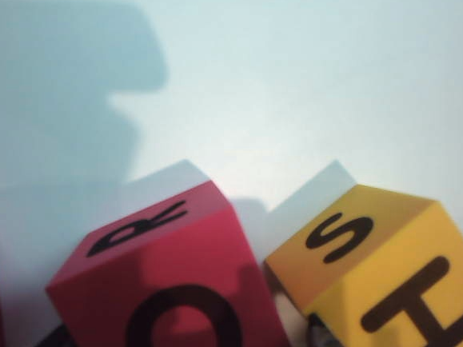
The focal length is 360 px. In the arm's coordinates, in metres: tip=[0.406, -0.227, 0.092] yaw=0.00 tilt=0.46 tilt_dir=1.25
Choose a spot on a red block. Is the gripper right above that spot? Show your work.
Red block: pixel (162, 291)
Going straight down, the gripper lands at: (195, 327)
Offset right in the picture ≈ -0.008 m
Offset up in the picture ≈ 0.010 m
Picture right, in the arm's axes = (cos(yaw), sin(yaw)) = (cos(0.00), sin(0.00)) = (1.000, 0.000)
Picture up, in the arm's axes = (-sin(yaw), cos(yaw)) = (0.000, 1.000)
Move = offset right × picture right + offset up × picture up = -0.008 × (1.000, 0.000) + 0.010 × (0.000, 1.000) = (-0.008, 0.010) m
Target = tip + move = (0.406, -0.227) + (-0.008, 0.010) = (0.398, -0.217) m
Distance to move = √((-0.008)² + 0.010²) = 0.013 m
Lined up (within 0.02 m)? 0.013 < 0.02, so yes
